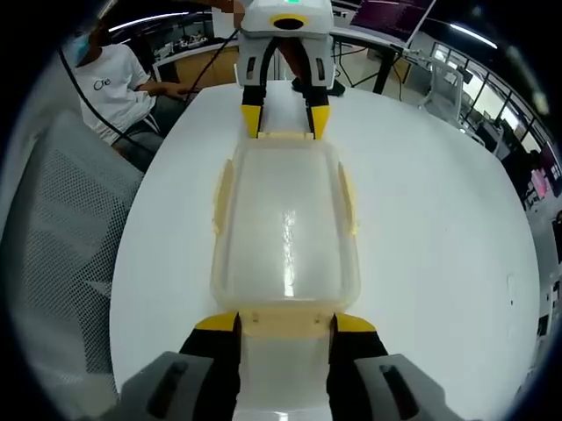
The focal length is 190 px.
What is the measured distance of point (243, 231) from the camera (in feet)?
0.508

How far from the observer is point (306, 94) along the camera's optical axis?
0.165 meters

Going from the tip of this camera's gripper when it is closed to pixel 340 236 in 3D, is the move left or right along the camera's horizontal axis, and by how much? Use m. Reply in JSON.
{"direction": "right", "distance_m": 0.039}

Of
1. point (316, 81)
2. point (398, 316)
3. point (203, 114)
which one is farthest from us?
point (203, 114)

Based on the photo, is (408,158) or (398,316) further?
(408,158)

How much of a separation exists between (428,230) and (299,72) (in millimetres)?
232

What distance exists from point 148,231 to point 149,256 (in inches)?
1.06

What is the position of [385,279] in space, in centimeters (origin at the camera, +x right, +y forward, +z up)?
(8.9, 13.7, -4.9)

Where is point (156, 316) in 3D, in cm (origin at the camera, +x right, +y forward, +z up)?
(-10.7, 11.7, -8.0)

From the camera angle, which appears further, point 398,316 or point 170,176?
point 170,176

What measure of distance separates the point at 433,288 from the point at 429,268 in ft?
0.068

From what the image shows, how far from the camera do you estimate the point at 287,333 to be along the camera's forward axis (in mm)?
106

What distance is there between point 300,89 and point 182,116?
0.722 feet

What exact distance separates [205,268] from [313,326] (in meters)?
0.095

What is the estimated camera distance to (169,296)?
0.414 feet

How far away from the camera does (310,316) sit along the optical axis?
11.0 centimetres

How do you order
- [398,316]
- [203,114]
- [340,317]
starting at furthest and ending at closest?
[203,114], [398,316], [340,317]

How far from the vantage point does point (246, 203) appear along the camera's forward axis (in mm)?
167

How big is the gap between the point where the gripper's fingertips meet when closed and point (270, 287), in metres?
0.022

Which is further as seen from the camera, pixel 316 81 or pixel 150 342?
pixel 316 81

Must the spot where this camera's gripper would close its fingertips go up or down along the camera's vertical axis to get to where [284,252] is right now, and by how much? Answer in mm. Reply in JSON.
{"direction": "up", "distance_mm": 32}

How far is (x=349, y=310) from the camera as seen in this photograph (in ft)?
0.413

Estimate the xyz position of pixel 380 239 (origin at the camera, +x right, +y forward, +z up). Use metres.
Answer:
(0.091, 0.154, -0.015)

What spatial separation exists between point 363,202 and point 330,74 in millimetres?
141

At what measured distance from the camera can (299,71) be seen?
160 millimetres

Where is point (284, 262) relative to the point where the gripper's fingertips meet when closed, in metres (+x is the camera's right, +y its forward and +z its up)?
(-0.010, 0.016, 0.024)

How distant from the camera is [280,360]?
10.9 cm
